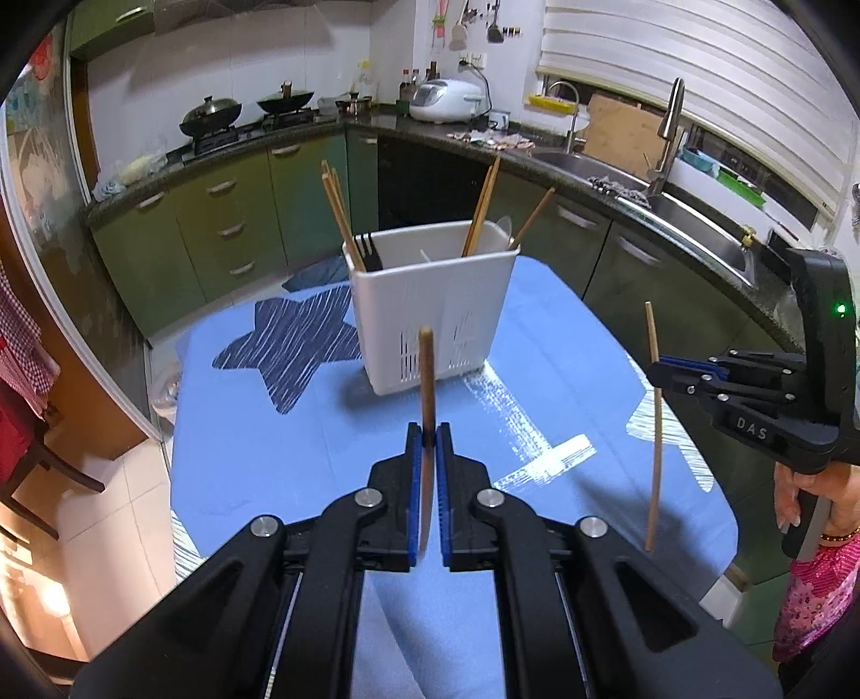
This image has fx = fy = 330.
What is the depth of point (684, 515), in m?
0.249
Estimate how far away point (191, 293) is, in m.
1.302
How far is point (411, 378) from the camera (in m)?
0.345
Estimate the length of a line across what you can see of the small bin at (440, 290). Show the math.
Real size ≈ 13.5 cm
Edge pixels: (356, 317), (506, 291)
Apparent size = √((506 - 356)² + (317 - 291)²) = 152 px
